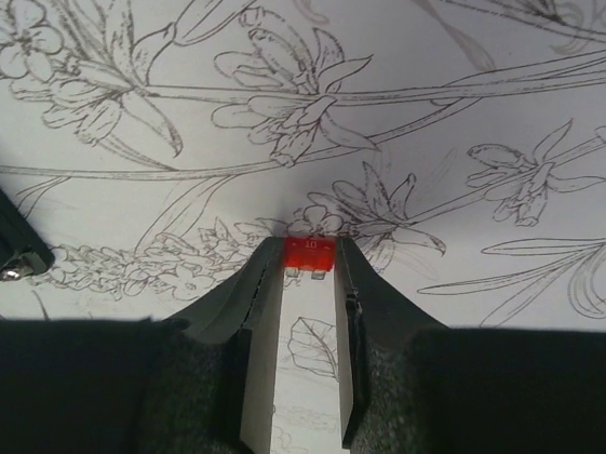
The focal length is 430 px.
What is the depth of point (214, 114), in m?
0.123
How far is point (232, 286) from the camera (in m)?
0.096
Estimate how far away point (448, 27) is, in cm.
10.8
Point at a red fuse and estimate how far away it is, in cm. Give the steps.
Position in the image: (311, 254)
Endpoints: (310, 237), (310, 270)
Size in pixels = 270 - 237 = 33 px
Real size ≈ 1.2 cm
Distance = focal length · real size / size in pixels = 430 · 1.2 / 33 = 15.6 cm
